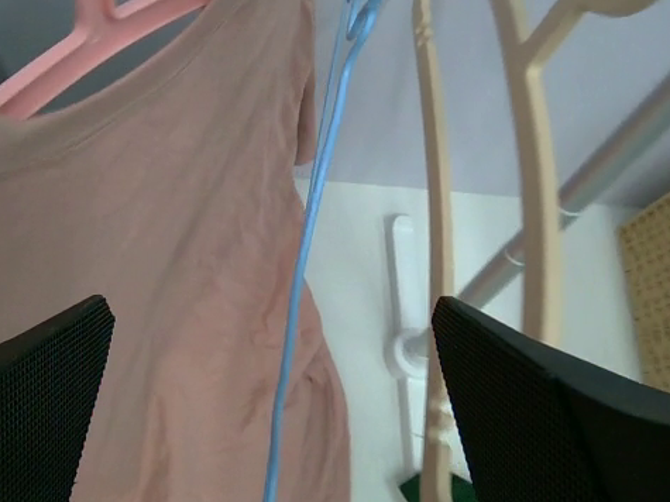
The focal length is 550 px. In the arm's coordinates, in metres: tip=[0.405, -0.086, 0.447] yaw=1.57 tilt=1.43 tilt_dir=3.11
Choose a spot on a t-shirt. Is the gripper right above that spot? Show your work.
T-shirt: at (144, 195)
Spot straight below the gripper: (189, 500)
Offset right in the picture ≈ -0.051 m
Offset up in the picture ≈ 0.119 m
Picture right, in the arm's axes = (cos(yaw), sin(yaw)) = (cos(1.57), sin(1.57)) = (0.001, 1.000)
Picture up, in the arm's axes = (-sin(yaw), cos(yaw)) = (-1.000, 0.001)
Move = offset right × picture right + offset up × picture up = -0.051 × (0.001, 1.000) + 0.119 × (-1.000, 0.001) = (-0.119, -0.051) m
Target = tip + move = (0.405, -0.086) + (-0.119, -0.051) = (0.286, -0.137) m
Distance to move = √((-0.119)² + (-0.051)²) = 0.129 m
Lined up (within 0.02 m)? 0.129 ≥ 0.02, so no
